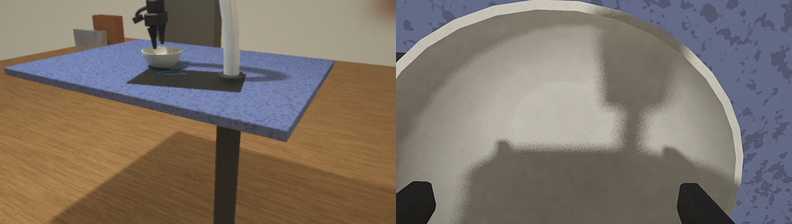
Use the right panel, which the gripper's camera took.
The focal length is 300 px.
- Quick one: depth of the bowl at 561,119 in cm? Use a full sentence.
- The z-distance from the camera to the bowl at 561,119 is 17.8 cm.
- Work out how far the surface at 484,70 is from the bowl at 561,119. In cm, please. Use a full sentence.
- From the surface at 484,70 to the bowl at 561,119 it is 5.2 cm.
- Estimate, in the real 3D scene, the distance from the surface at 471,92 to the surface at 683,21. In cm, please. Use a full sentence.
- From the surface at 471,92 to the surface at 683,21 it is 11.8 cm.
- What's the spatial distance between the surface at 599,45 and the surface at 713,35 in cm? Use a full sentence.
- The direct distance between the surface at 599,45 and the surface at 713,35 works out to 6.7 cm.
- How long would a straight line from the surface at 452,164 to the surface at 424,58 be in cm? Use a full sentence.
- The distance of the surface at 452,164 from the surface at 424,58 is about 7.5 cm.
